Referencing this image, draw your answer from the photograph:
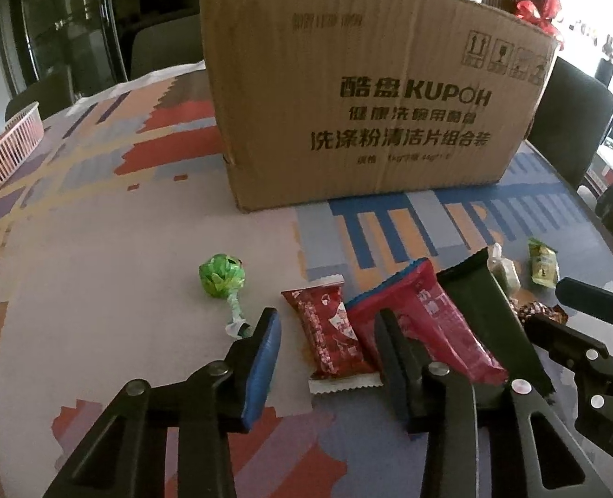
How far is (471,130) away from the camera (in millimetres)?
162

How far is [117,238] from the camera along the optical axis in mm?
190

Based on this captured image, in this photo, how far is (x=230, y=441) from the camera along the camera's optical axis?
0.112 meters

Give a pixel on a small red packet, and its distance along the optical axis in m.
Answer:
(326, 331), 0.128 m

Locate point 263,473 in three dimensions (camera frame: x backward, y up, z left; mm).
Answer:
(-103, -105, 23)

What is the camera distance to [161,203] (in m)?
0.211

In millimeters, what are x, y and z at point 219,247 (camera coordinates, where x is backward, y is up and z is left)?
(-183, 1, 57)

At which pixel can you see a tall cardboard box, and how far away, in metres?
(377, 113), 0.147 metres

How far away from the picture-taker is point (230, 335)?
0.479 feet

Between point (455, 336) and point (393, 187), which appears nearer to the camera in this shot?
point (455, 336)

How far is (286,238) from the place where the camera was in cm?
18.6

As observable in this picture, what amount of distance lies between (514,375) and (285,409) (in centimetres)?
11.4

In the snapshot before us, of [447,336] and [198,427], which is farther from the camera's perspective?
[447,336]

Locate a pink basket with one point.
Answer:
[3, 150]

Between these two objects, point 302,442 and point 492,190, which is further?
point 492,190

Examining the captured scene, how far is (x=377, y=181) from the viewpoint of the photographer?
0.638 ft

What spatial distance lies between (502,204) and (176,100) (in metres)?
0.430

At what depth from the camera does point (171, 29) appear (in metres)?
0.500

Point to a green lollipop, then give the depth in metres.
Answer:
(222, 275), 0.143 metres

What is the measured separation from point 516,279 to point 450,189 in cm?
10.2

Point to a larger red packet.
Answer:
(433, 322)

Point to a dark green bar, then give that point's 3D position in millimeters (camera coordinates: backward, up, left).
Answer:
(489, 322), at (-119, -38, -91)

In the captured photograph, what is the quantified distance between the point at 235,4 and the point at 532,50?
0.179 metres
